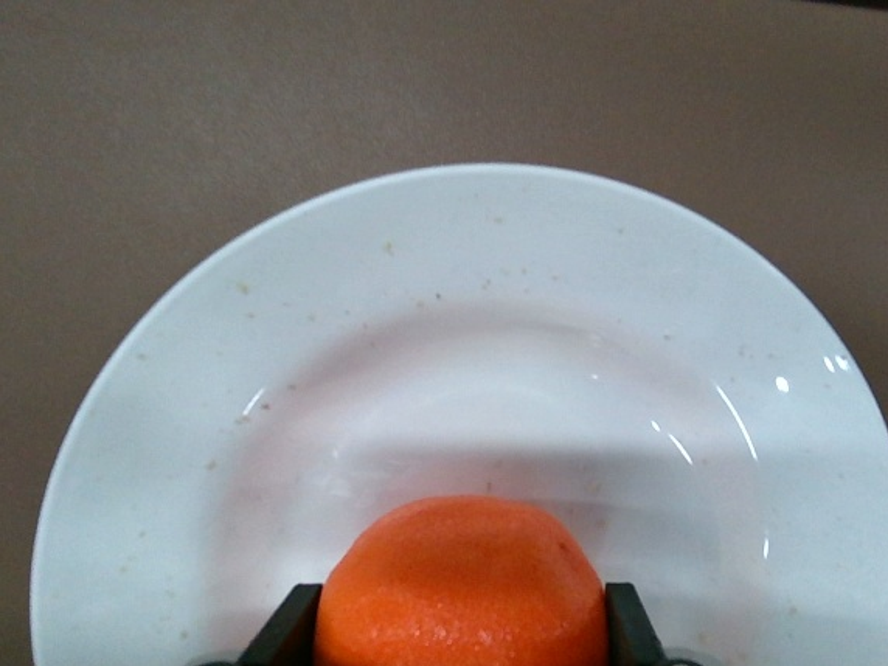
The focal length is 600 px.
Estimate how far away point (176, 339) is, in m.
0.15
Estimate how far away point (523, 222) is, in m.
0.15
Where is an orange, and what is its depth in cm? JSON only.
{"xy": [460, 635], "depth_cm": 11.8}
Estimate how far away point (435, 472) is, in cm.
17.1
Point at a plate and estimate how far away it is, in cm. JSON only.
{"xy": [547, 337], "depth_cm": 16.6}
